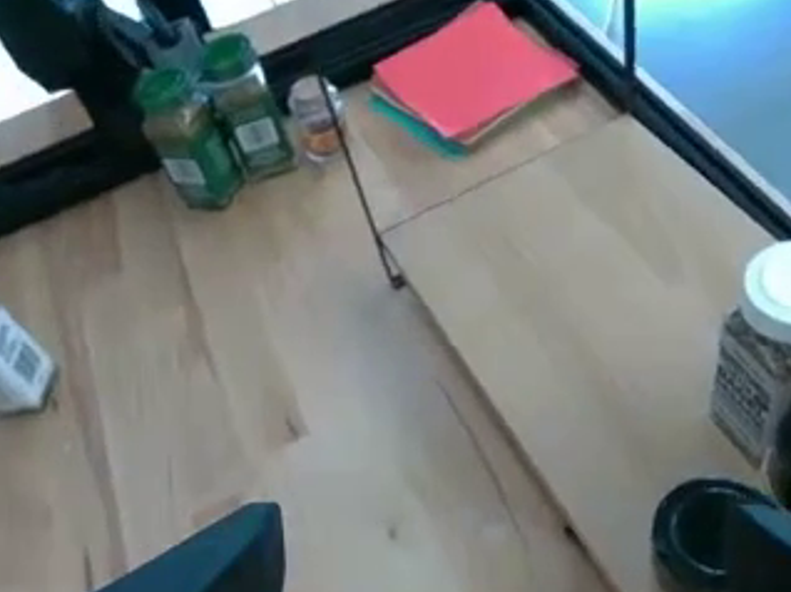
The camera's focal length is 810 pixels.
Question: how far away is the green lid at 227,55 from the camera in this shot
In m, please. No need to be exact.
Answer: 0.60m

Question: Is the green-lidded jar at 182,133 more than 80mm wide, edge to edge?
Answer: no

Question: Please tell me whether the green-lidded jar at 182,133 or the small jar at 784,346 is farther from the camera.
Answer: the green-lidded jar

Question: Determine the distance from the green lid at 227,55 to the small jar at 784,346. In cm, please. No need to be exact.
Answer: 47cm

